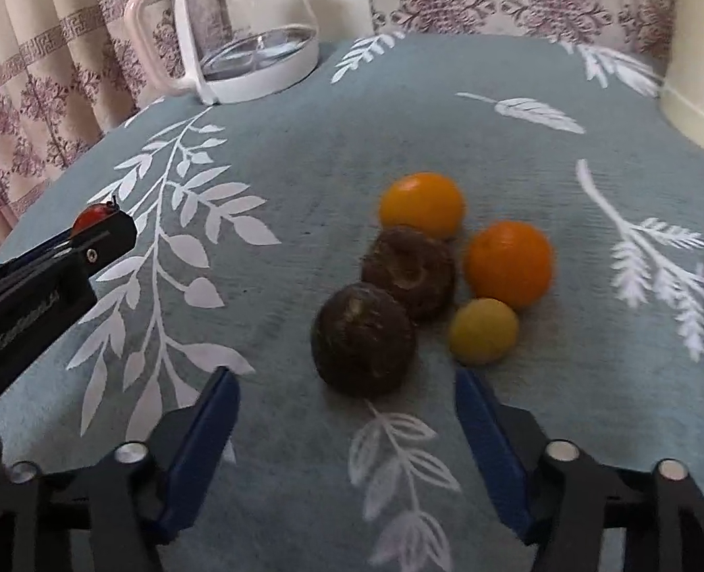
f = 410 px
checking depth order, pixel (17, 295) or the small yellow-green fruit at (484, 330) nearer the camera?
Pixel (17, 295)
So how far is the small yellow-green fruit at (484, 330) from the yellow-orange fruit at (421, 203)?
About 69 millimeters
Not the pixel distance, the real one: how far is pixel (679, 197) from pixel (429, 559)?
About 245 millimeters
how far away is pixel (201, 270) from the camera in this shot
About 220 millimeters
How far is pixel (647, 354) located from pixel (432, 189)?
About 126 millimeters
What's the camera depth reading for the yellow-orange fruit at (421, 203)?
About 184 millimeters
How far does pixel (647, 354) lie from the point of view of this shot?
About 139 millimeters
